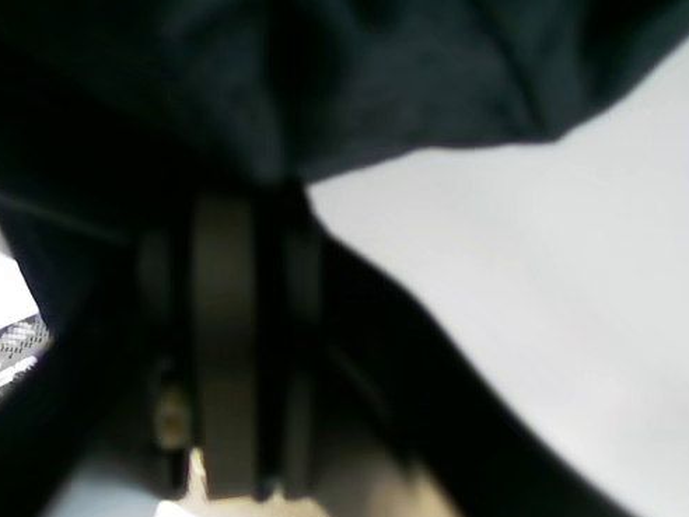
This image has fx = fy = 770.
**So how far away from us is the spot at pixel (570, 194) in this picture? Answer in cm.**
15.6cm

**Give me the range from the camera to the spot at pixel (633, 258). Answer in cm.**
15.7cm

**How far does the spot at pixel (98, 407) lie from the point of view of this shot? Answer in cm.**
7.3cm

